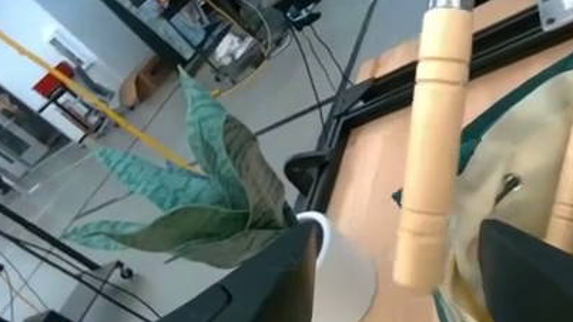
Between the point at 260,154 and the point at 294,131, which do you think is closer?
the point at 260,154

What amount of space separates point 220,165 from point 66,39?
19.932 ft

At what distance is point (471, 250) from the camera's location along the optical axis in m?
0.229

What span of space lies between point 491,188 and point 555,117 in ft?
0.168

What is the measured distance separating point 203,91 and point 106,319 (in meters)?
2.733

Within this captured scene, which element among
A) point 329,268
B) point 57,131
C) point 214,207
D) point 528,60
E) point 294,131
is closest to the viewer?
point 214,207

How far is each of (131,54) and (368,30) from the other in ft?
11.607

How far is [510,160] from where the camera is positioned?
0.240 m

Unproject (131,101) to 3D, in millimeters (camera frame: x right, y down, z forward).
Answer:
(-1898, -740, 6058)

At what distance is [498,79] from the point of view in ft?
1.621

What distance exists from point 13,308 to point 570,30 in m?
3.844

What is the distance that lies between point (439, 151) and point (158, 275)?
9.251 feet

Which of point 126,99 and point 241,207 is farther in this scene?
point 126,99

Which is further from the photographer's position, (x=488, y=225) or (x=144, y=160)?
(x=144, y=160)

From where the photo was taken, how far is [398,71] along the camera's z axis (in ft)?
2.077

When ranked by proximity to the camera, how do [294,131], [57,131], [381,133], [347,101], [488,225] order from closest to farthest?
[488,225]
[381,133]
[347,101]
[294,131]
[57,131]

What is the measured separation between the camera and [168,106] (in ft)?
17.292

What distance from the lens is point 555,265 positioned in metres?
0.074

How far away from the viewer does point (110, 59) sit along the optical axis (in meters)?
5.803

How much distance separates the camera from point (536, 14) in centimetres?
50.1

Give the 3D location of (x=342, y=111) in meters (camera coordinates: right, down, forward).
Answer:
(0.082, -0.070, 0.654)

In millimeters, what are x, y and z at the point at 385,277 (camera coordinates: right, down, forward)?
(91, 106, 415)

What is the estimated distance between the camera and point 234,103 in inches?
163.65
